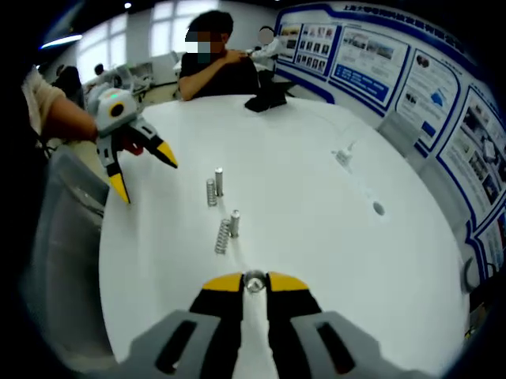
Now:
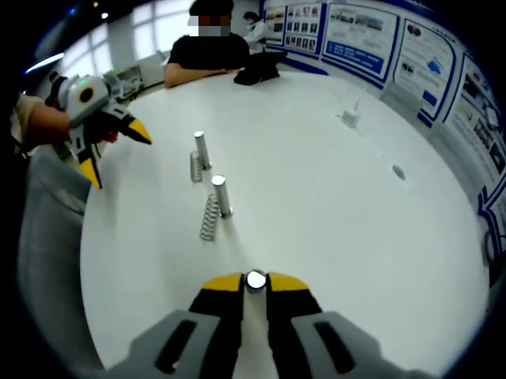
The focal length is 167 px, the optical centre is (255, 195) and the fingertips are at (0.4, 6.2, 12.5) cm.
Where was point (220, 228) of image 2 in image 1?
[229, 245]
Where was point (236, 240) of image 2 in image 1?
[241, 256]
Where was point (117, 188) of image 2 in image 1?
[138, 201]
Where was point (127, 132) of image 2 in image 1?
[155, 152]
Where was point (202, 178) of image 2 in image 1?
[216, 203]
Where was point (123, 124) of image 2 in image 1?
[152, 145]
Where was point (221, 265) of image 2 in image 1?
[226, 271]
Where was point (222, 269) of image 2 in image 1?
[224, 271]
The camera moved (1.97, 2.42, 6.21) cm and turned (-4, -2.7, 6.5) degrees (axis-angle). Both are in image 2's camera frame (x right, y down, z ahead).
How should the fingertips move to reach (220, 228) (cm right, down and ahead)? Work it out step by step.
Same point in image 1: (229, 245)
Lens distortion: small
Corrected for the turn = (229, 245) rotated by (4, 2.7, -6.5) degrees = (242, 234)
Shift in x = 242 − 220 = 22 px
Pixels from centre = 242 − 255 = -13 px
Depth = (focal length × move right − pixels from centre × move ahead) / shift = (167 × 1.97 − (-13) × 6.21) / 22 = (328.99 − (-80.73)) / 22 = 409.72 / 22 = 18.6 cm
Right of the camera ≈ -4.1 cm
Down from the camera ≈ 3.8 cm
Offset = (right, down, depth) − fingertips = (-4.1, 3.8, 18.6) − (0.4, 6.2, 12.5) = (-4.5, -2.4, 6.1) cm
Would closing now pinch that exact spot? no
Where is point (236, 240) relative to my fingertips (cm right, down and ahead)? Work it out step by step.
Same point in image 1: (241, 256)
Lens distortion: small
Corrected for the turn = (241, 256) rotated by (4, 2.7, -6.5) degrees = (255, 244)
Shift in x = 255 − 236 = 19 px
Pixels from centre = 255 − 255 = 0 px
Depth = (focal length × move right − pixels from centre × move ahead) / shift = (167 × 1.97 − 0 × 6.21) / 19 = (328.99 − 0) / 19 = 328.99 / 19 = 17.3 cm
Right of the camera = (x − centre x) × depth / focal length = (236 − 255) × 17.3 / 167 = -2.0 cm
Down from the camera = (y − centre y) × depth / focal length = (240 − 195) × 17.3 / 167 = 4.7 cm
Offset = (right, down, depth) − fingertips = (-2.0, 4.7, 17.3) − (0.4, 6.2, 12.5) = (-2.4, -1.5, 4.8) cm
Would closing now pinch that exact spot? no
